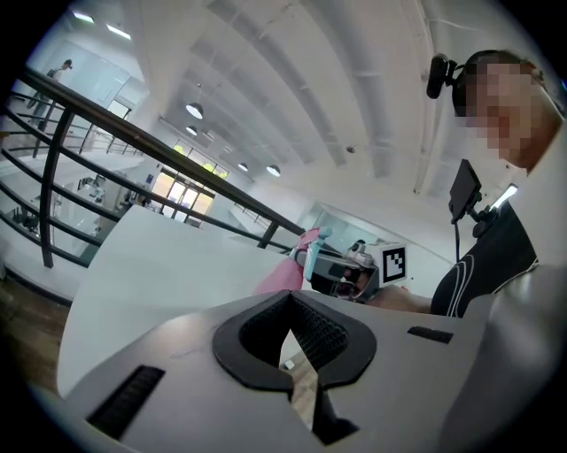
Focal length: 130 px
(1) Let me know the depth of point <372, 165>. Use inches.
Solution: 135.6 in
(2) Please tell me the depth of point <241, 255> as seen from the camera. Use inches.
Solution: 28.5 in
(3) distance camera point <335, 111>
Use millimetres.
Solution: 2659 mm
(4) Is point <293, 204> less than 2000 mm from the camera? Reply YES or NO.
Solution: NO
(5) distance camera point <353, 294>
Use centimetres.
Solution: 20.8 cm
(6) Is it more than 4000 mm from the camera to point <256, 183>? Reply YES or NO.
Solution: YES
